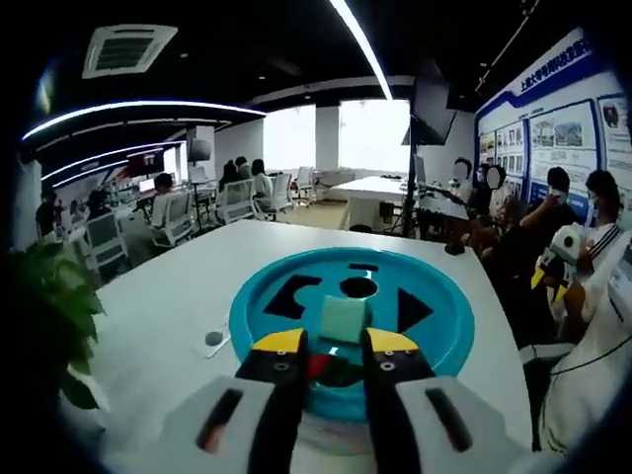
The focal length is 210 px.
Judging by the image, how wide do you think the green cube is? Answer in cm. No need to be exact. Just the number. 3
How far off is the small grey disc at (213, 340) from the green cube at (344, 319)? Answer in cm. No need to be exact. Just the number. 34
